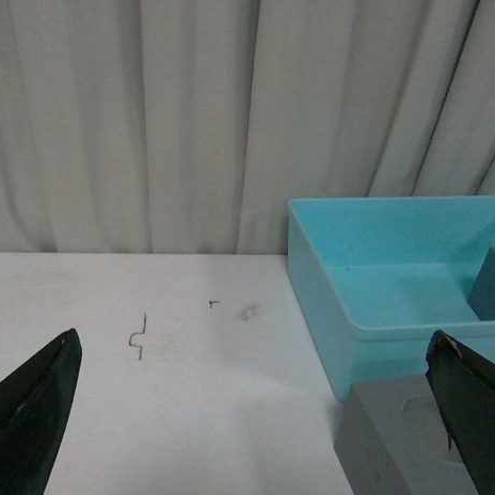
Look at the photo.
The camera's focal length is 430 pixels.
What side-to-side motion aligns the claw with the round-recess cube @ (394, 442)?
Looks like 11.2 cm to the right.

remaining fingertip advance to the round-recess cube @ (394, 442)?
Looks like 9.4 cm.

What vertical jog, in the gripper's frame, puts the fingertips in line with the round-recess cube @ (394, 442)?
It's 17.6 cm down.

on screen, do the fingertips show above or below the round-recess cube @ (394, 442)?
In the picture, the fingertips are above the round-recess cube @ (394, 442).

